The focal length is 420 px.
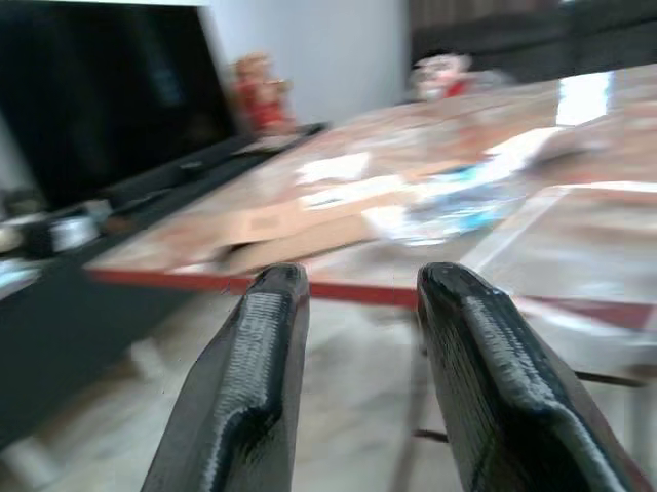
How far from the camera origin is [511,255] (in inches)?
11.51

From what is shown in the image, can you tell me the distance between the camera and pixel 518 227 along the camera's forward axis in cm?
32.6

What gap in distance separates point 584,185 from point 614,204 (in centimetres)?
4.6

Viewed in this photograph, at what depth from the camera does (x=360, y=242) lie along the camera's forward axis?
0.366 metres

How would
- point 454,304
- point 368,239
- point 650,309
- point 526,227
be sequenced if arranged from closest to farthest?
point 454,304
point 650,309
point 526,227
point 368,239

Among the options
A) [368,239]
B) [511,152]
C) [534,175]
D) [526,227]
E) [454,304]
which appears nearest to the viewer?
[454,304]

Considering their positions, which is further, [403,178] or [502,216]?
[403,178]

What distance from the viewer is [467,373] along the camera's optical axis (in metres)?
0.068

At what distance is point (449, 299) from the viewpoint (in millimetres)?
77

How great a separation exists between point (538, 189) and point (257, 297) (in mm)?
380

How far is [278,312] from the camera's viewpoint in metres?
0.069

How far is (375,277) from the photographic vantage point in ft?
1.028

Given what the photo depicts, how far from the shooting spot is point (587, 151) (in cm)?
45.7

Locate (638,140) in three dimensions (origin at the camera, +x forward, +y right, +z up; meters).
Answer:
(0.455, 0.342, 0.115)

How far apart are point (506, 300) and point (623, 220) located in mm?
295

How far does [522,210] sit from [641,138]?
0.232m

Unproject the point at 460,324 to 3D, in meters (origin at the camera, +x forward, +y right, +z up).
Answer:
(0.070, 0.022, -0.013)

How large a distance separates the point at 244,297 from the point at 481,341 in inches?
1.59

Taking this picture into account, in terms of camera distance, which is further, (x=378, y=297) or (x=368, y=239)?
(x=368, y=239)

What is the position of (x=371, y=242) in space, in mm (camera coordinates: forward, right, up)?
(361, 36, 2)

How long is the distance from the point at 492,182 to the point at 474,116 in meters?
0.477

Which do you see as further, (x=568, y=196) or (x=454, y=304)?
(x=568, y=196)

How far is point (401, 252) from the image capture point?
1.089 feet
